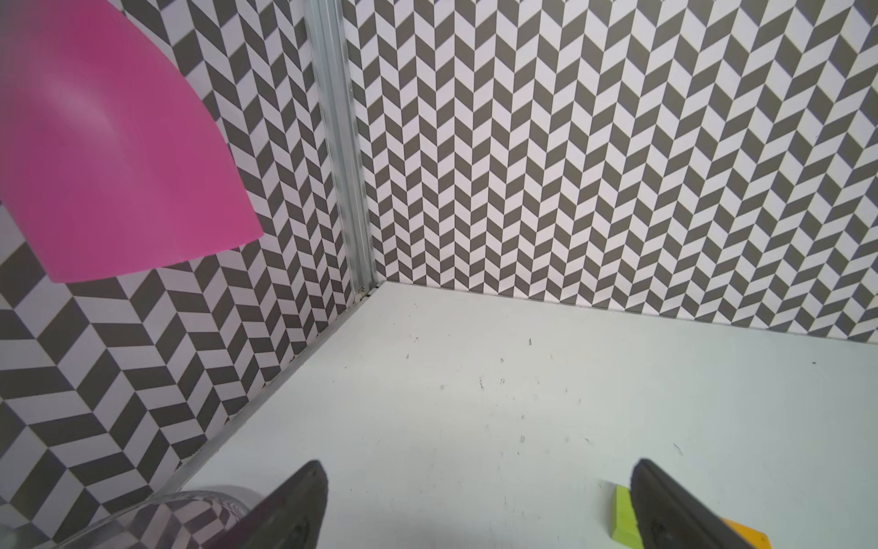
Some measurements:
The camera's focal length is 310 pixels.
Operator: How far forward, along the gripper's axis, is the green block from the tips of the jaws?
Options: 5.4 centimetres | 2.5 centimetres | 1.2 centimetres | 0.6 centimetres
Robot: 5.4 centimetres
Operator: For the fingers to point straight at the green block, how much horizontal and vertical travel is needed?
Options: right by 10.3 centimetres and down by 13.7 centimetres | right by 10.3 centimetres and up by 13.7 centimetres | left by 10.3 centimetres and down by 13.7 centimetres | left by 10.3 centimetres and up by 13.7 centimetres
Robot: right by 10.3 centimetres and down by 13.7 centimetres
